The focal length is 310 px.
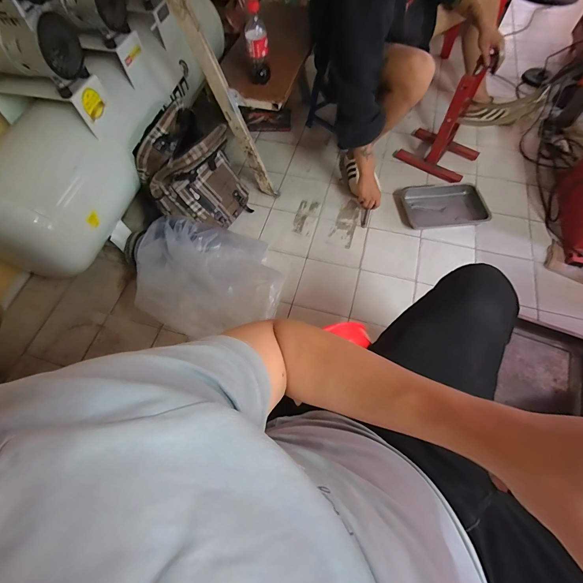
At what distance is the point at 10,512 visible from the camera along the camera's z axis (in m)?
0.114

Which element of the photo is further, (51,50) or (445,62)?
(445,62)

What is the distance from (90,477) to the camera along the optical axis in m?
0.132

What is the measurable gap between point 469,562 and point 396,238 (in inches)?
40.72

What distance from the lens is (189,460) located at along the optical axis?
0.161m

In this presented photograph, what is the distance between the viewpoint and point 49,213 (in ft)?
2.641

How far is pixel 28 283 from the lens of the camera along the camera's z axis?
1.072 m

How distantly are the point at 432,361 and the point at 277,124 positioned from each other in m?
1.361

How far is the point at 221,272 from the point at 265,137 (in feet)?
2.888

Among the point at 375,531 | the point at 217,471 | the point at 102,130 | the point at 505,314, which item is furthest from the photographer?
the point at 102,130

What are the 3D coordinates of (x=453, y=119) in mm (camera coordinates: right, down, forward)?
(573, -610, 1117)

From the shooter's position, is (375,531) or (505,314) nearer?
(375,531)

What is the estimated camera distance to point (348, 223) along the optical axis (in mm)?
1223

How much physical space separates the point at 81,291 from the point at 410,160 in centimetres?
140.9

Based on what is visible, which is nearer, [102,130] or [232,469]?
[232,469]

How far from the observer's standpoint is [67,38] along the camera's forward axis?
71.0 centimetres

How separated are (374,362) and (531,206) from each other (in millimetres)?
1338

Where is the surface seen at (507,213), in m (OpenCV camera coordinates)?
(0.822, -0.296, 1.197)

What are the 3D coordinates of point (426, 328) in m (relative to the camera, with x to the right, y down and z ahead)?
(0.197, 0.054, 0.460)

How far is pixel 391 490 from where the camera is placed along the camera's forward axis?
0.987 feet

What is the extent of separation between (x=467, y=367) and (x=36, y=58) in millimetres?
1064

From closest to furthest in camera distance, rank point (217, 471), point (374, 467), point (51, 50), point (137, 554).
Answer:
point (137, 554) → point (217, 471) → point (374, 467) → point (51, 50)

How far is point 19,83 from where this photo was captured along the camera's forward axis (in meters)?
0.821
